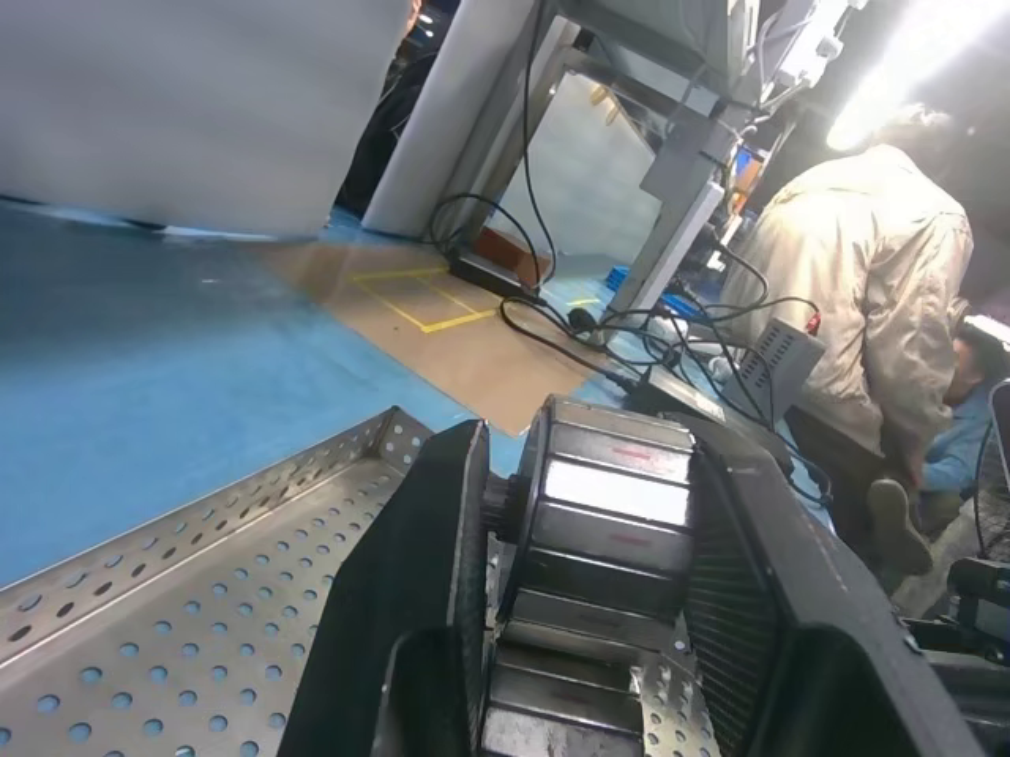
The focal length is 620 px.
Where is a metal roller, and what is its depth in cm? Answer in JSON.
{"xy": [606, 489], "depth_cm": 8.4}
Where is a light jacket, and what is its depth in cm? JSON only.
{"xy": [868, 298], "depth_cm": 127.5}
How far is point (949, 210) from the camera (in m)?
1.26
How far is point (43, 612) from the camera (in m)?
0.21
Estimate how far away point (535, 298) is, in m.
0.99
